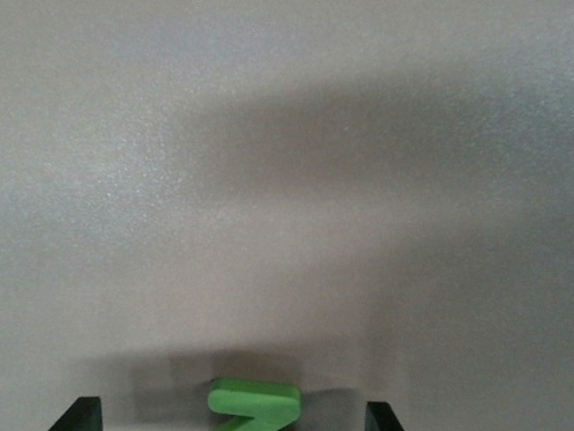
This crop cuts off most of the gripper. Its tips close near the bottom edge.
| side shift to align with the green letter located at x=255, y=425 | 0.8 cm to the right. |
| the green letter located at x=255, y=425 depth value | 14.9 cm. |
